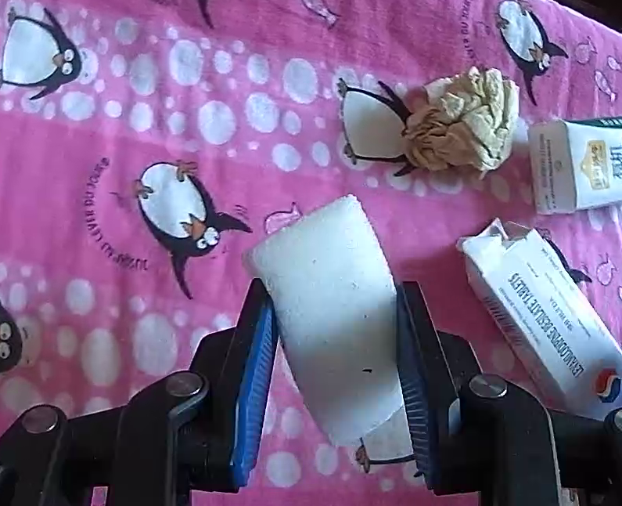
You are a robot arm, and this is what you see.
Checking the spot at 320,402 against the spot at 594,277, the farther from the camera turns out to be the spot at 594,277.
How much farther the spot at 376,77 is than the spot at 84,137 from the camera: 3.8 centimeters.
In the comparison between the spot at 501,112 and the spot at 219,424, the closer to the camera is the spot at 219,424.
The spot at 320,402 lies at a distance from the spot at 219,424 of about 4.9 centimeters.
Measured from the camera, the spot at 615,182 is 22.9 centimeters away.
